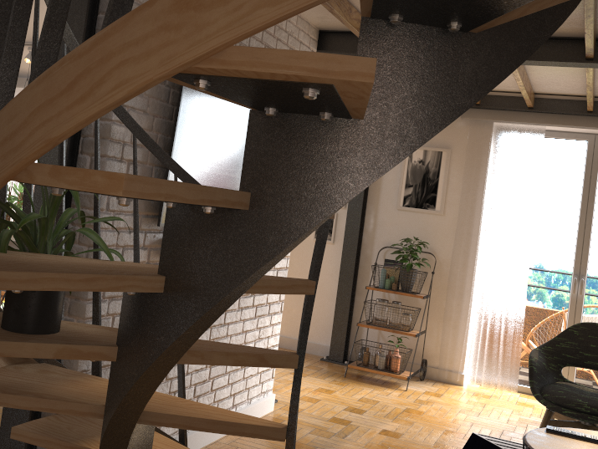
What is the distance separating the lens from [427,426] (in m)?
5.01

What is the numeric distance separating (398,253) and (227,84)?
5017mm

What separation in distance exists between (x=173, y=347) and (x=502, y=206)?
4931mm

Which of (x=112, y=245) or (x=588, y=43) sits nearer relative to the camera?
(x=112, y=245)

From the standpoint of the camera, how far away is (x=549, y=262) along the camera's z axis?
252 inches

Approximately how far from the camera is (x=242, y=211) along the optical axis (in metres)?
1.68

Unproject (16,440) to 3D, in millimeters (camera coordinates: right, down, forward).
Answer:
(-1081, 823, 2862)

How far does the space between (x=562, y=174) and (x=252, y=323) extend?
132 inches

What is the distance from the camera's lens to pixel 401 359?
6.60 metres

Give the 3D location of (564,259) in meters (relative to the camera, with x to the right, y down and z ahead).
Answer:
(2.23, 0.29, 6.35)

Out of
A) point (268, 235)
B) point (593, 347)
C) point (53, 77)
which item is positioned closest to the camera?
point (53, 77)

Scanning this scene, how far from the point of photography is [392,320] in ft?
20.2

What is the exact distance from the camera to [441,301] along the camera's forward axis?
21.3 feet

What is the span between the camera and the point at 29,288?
1.56 meters

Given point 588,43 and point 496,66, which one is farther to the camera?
point 588,43

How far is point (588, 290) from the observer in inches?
247

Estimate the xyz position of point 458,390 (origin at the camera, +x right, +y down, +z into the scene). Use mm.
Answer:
(1310, 1354, 6229)

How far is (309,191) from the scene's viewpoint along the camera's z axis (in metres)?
1.63

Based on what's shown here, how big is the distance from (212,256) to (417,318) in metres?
5.05

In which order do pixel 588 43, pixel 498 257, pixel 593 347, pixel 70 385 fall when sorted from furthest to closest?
pixel 498 257 → pixel 593 347 → pixel 588 43 → pixel 70 385

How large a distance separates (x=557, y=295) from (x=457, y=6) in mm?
5363

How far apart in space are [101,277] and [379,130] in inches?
27.8

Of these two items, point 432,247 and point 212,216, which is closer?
point 212,216
